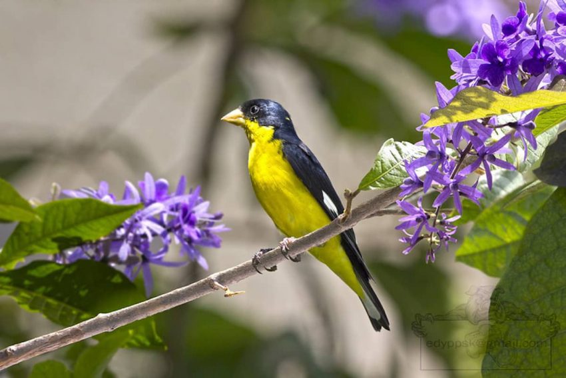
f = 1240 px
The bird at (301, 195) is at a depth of 20.3 inches.
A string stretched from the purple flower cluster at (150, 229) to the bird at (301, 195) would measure 3.7 inches.
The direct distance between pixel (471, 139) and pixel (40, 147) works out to 18.2 inches.
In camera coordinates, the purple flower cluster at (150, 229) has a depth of 17.3 inches.
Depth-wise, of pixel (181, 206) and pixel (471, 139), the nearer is pixel (471, 139).
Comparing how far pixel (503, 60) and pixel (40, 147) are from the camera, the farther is pixel (40, 147).
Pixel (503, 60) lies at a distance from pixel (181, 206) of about 5.6 inches.
